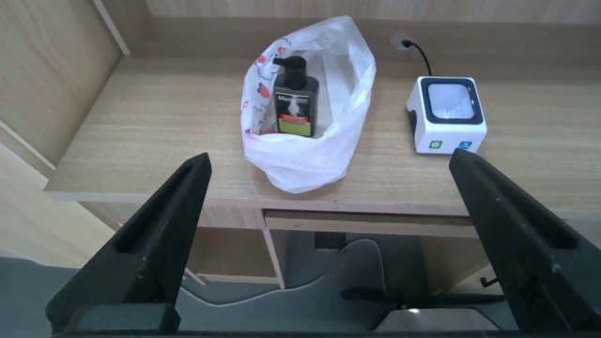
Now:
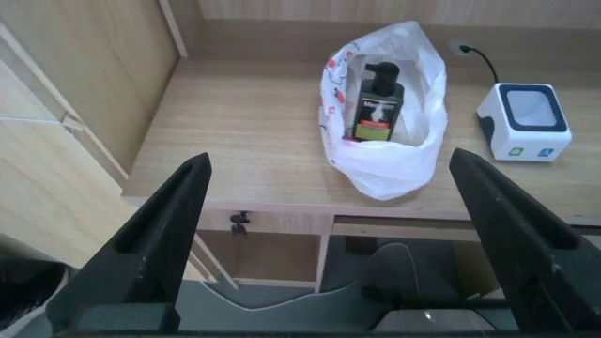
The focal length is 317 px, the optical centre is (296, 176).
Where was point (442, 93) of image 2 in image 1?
[369, 87]
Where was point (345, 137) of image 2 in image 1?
[253, 131]
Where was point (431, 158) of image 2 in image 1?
[339, 150]
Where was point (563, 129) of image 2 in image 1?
[480, 121]
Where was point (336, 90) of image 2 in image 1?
[261, 85]
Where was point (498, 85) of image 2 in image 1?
[420, 79]
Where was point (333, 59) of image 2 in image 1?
[263, 55]
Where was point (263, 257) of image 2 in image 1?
[228, 253]
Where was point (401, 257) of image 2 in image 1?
[369, 253]
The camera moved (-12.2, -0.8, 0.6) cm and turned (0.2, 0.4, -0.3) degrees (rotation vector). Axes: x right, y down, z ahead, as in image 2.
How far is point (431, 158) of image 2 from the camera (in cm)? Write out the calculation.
In image 1: (339, 150)
Lens distortion: small
With the camera's turn undone = (339, 150) rotated by (-0.2, -0.4, 0.3) degrees = (337, 151)
Shift in x = 337 - 431 = -94 px
Pixels from centre = 337 - 296 = 41 px
Depth = (focal length × move right - pixels from centre × move ahead) / shift = (317 × (-12.2) - 41 × 0.6) / (-94) = (-3867.4 - 24.6) / (-94) = -3892 / (-94) = 41.4 cm
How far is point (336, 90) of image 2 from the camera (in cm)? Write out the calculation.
In image 1: (261, 85)
Lens distortion: small
With the camera's turn undone = (261, 85) rotated by (-0.2, -0.4, 0.3) degrees = (259, 86)
Shift in x = 259 - 336 = -77 px
Pixels from centre = 259 - 296 = -37 px
Depth = (focal length × move right - pixels from centre × move ahead) / shift = (317 × (-12.2) - (-37) × 0.6) / (-77) = (-3867.4 - (-22.2)) / (-77) = -3845.2 / (-77) = 49.9 cm
